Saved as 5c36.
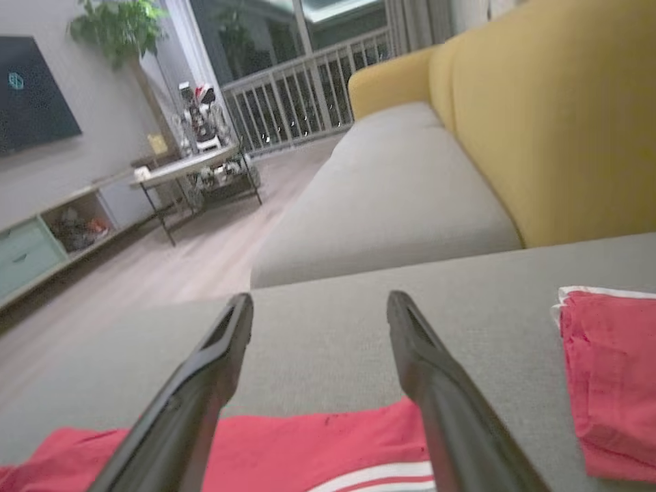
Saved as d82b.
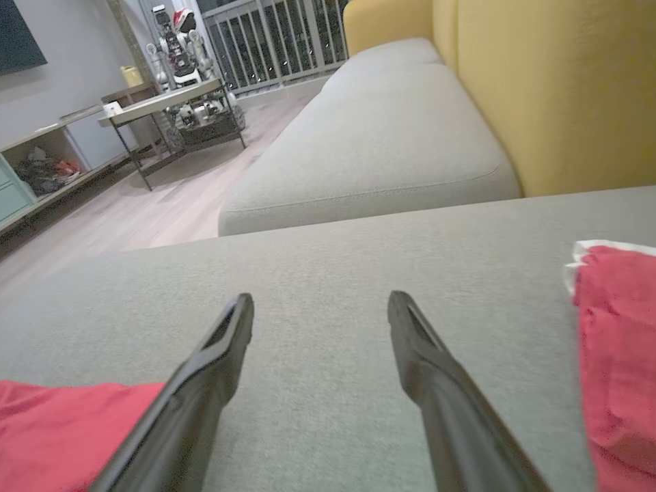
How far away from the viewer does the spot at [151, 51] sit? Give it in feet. 8 ft
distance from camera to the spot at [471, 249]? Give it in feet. 1 ft
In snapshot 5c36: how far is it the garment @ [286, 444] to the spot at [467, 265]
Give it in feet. 1 ft
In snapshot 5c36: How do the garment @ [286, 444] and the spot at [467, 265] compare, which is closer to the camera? The garment @ [286, 444]
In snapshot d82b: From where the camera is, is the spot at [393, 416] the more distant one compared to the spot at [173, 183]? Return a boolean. False
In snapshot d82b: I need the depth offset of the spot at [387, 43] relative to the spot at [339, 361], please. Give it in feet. 6 ft
